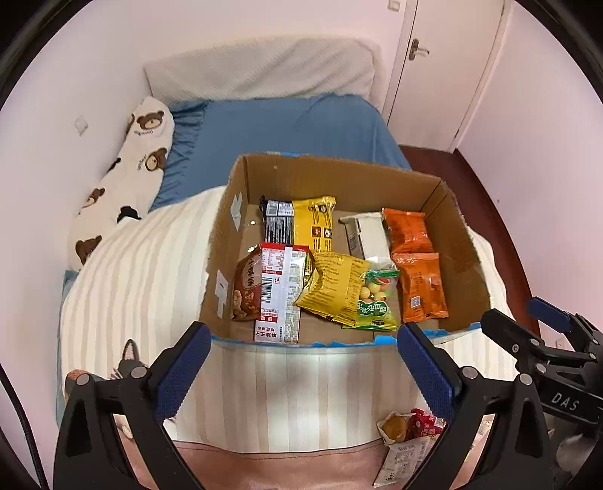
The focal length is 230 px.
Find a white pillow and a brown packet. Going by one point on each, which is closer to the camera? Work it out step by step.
White pillow: pixel (260, 72), depth ≈ 103.3 cm
Brown packet: pixel (247, 288), depth ≈ 25.9 cm
Compare the depths: 25.9 < 103.3
Closer to the camera: brown packet
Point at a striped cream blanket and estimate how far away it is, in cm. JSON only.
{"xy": [143, 287], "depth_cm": 27.3}
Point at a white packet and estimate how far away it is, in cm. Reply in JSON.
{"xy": [368, 236], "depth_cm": 31.8}
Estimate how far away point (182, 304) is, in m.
0.271
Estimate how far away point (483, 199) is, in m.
1.463
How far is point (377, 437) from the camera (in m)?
0.223
